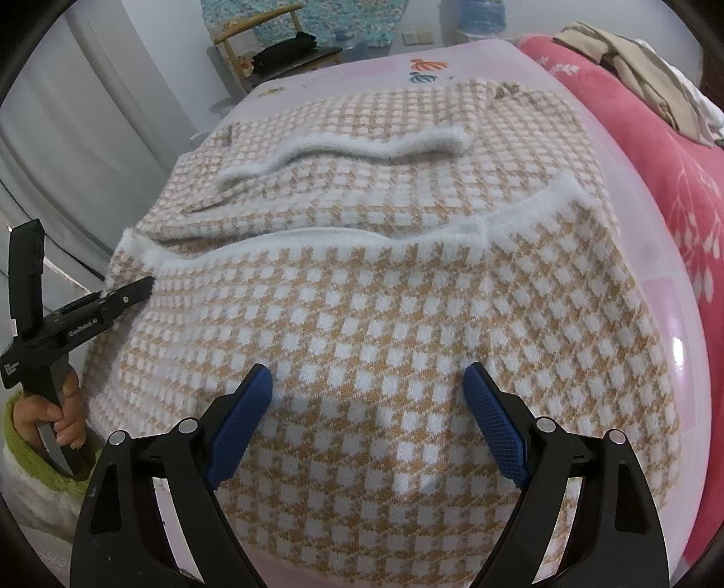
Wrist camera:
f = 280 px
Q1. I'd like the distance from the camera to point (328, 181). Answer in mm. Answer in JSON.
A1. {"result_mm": 166}

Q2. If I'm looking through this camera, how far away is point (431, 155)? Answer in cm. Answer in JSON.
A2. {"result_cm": 16.5}

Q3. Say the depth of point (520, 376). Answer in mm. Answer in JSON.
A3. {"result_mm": 109}

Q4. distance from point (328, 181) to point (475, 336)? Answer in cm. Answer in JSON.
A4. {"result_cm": 12.7}

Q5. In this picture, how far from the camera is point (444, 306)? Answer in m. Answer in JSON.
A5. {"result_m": 0.123}

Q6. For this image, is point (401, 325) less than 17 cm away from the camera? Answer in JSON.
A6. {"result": true}

